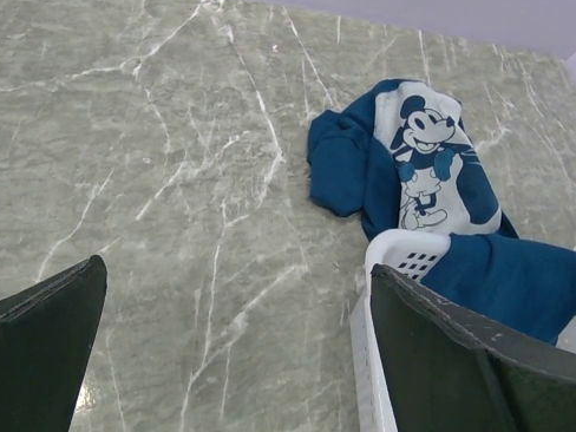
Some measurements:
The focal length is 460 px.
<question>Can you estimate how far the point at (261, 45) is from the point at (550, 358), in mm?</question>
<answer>roughly 572 mm</answer>
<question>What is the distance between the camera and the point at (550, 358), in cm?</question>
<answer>roughly 8.0 cm</answer>
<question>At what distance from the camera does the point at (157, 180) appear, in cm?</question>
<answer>roughly 43.8 cm</answer>
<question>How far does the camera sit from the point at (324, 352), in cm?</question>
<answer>roughly 41.9 cm</answer>
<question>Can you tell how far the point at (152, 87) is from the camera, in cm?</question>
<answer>roughly 49.1 cm</answer>
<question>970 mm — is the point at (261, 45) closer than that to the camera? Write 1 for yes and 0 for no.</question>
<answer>1</answer>
